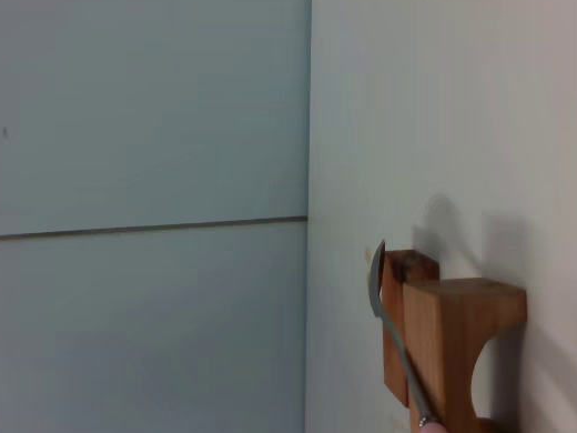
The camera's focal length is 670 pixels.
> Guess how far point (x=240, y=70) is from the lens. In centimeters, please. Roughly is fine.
I'd estimate 47 cm.
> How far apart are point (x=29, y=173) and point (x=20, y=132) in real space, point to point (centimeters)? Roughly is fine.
That's roughly 3 cm.
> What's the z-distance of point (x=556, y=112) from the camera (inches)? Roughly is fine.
Approximately 8 in.
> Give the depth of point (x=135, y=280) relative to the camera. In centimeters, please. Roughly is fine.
I'd say 50 cm.
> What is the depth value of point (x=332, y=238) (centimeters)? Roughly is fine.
The depth is 45 cm.
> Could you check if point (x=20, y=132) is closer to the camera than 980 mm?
Yes.
